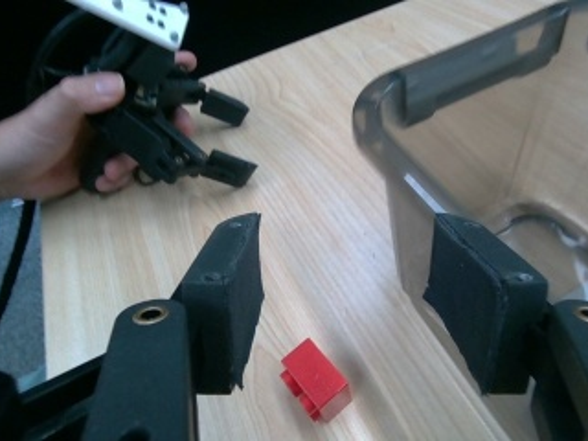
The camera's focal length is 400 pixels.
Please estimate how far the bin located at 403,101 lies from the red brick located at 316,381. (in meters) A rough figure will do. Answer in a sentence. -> Measured point to point, the bin located at 403,101 and the red brick located at 316,381 are 0.14 meters apart.
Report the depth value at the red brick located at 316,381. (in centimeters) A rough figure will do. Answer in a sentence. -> Looking through the camera, the red brick located at 316,381 is about 19 centimeters away.
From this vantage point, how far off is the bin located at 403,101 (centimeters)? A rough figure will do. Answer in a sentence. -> From the lens, the bin located at 403,101 is about 18 centimeters away.
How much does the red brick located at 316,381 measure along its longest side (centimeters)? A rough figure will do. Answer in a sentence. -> The length of the red brick located at 316,381 is about 4 centimeters.
